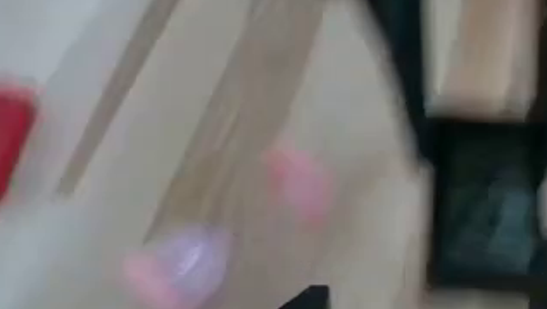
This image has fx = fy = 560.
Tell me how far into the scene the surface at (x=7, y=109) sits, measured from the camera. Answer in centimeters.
31.5 cm.
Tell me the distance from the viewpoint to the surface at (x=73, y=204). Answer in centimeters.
30.6 cm.
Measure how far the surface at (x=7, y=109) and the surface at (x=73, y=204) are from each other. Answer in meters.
0.058 m.
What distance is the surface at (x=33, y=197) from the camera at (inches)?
12.1 in.
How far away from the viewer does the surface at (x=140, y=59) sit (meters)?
0.356 m.
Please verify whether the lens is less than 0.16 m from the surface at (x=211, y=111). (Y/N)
N.
